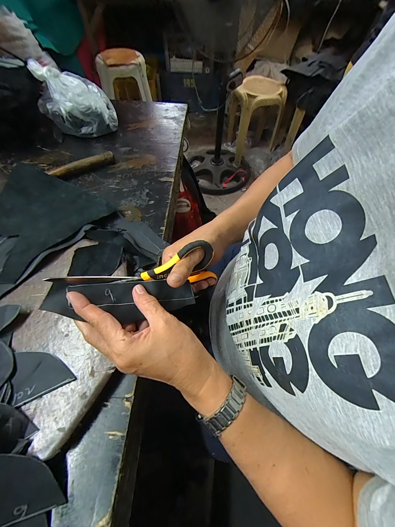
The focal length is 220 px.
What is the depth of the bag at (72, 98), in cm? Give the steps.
Edge pixels: (27, 60), (117, 129)
Physical size ~ 26.3 cm
Size in the image = sqrt((117 - 27)**2 + (129 - 60)**2) = 113 px
Distance = focal length * physical size / size in the image = 220 * 26.3 / 113 = 51.2 cm
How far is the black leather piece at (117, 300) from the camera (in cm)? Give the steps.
Edge pixels: (47, 295), (193, 304)
Physical size ~ 16.9 cm
Size in the image = sqrt((193 - 47)**2 + (304 - 295)**2) = 146 px
Distance = focal length * physical size / size in the image = 220 * 16.9 / 146 = 25.5 cm
